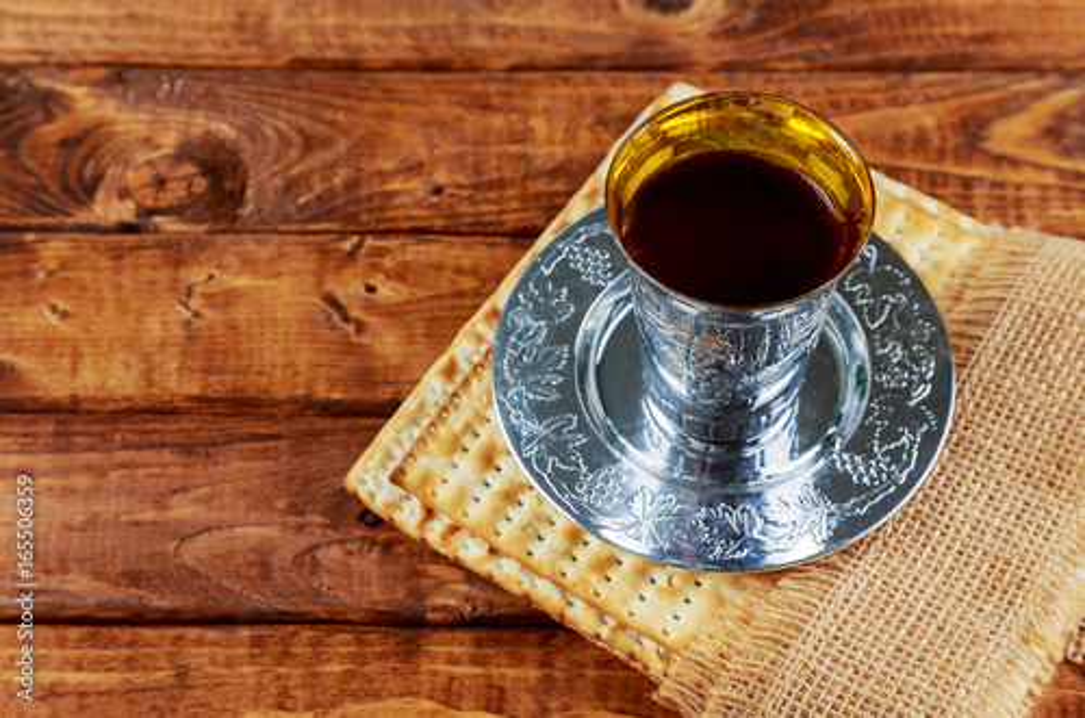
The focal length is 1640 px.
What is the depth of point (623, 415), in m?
0.478
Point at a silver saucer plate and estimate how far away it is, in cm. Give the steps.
Position in the image: (675, 510)
Edges: (493, 389), (945, 432)
Span in the image = √((945 - 493)² + (432 - 389)²) = 454 px
Real span ≈ 13.1 cm
Depth = focal length × real span / span in the image = 1640 × 13.1 / 454 = 47.3 cm
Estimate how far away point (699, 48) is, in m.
0.561
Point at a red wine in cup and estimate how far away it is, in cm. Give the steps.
Position in the image: (736, 228)
Edges: (621, 218), (856, 241)
Span in the image = √((856 - 621)² + (241 - 218)²) = 236 px
Real span ≈ 6.3 cm
Depth = focal length × real span / span in the image = 1640 × 6.3 / 236 = 43.8 cm
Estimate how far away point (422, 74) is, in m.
0.561
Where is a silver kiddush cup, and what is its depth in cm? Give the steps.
Position in the image: (732, 345)
Edges: (715, 480), (754, 94)
Span in the image = √((754 - 715)² + (480 - 94)²) = 388 px
Real span ≈ 10.6 cm
Depth = focal length × real span / span in the image = 1640 × 10.6 / 388 = 44.8 cm
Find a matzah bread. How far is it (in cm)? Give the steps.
Position in the image: (521, 528)
Edges: (439, 549), (973, 220)
Span in the image = √((973 - 439)² + (549 - 220)²) = 627 px
Real span ≈ 18.1 cm
Depth = focal length × real span / span in the image = 1640 × 18.1 / 627 = 47.3 cm
